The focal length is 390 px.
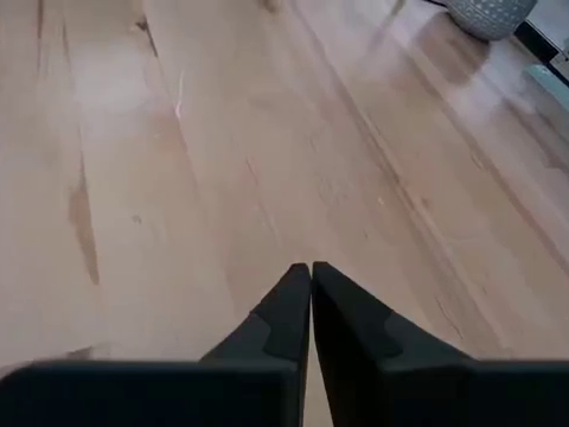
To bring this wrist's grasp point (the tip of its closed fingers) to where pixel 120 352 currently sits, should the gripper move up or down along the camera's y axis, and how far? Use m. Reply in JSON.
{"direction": "down", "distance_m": 0.025}

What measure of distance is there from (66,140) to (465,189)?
23.3 cm

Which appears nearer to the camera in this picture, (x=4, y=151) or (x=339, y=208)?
(x=4, y=151)

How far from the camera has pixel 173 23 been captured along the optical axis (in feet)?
0.767

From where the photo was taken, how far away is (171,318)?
131 millimetres

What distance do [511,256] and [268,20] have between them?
0.759 ft

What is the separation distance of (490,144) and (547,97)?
0.211 metres

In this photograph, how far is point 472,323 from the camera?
7.36 inches

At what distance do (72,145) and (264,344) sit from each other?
135 millimetres

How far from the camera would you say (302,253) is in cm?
17.1

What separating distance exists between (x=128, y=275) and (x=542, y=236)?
261 mm

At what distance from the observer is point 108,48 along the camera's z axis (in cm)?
19.8

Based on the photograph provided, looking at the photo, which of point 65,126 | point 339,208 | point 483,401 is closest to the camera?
point 483,401

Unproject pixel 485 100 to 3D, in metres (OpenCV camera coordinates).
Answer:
(0.190, -0.107, 0.366)

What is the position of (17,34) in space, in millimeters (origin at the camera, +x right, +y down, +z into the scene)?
(-126, -84, 178)

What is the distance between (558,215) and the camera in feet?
0.948

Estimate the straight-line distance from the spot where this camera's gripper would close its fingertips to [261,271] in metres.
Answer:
0.051

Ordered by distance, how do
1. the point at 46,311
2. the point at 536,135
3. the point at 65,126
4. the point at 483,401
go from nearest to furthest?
1. the point at 483,401
2. the point at 46,311
3. the point at 65,126
4. the point at 536,135

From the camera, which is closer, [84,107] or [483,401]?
[483,401]

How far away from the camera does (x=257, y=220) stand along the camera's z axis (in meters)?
0.171

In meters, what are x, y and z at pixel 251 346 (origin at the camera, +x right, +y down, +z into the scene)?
(-0.005, 0.021, 0.060)

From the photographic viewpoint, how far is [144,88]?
0.191 metres

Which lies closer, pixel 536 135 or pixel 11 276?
pixel 11 276

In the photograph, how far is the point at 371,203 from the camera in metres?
0.209

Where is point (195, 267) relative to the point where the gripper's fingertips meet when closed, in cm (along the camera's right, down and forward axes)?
(-4.3, 0.2, 3.6)

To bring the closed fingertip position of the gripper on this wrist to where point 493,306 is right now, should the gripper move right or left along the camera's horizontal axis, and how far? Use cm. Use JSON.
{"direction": "right", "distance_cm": 10.0}

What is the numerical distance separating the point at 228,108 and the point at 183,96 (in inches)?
0.95
